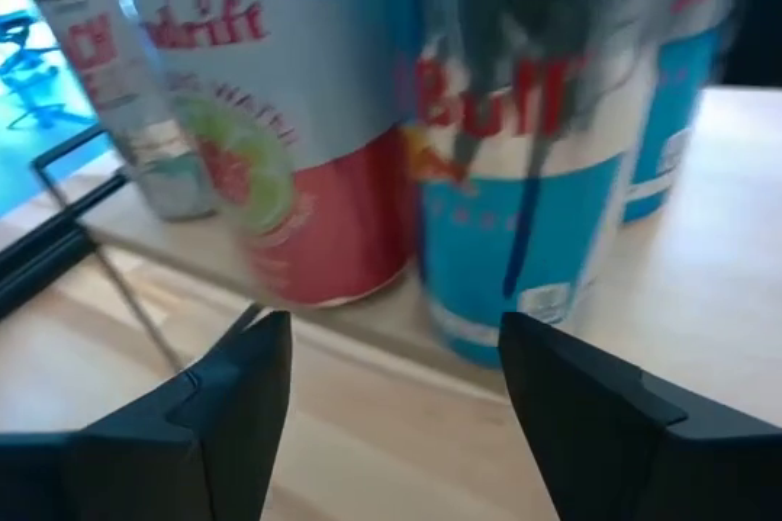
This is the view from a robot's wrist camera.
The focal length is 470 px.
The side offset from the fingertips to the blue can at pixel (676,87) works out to 7.8 cm to the right.
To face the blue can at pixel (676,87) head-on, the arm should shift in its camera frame up.
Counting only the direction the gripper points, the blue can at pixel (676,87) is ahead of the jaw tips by 4.5 cm.
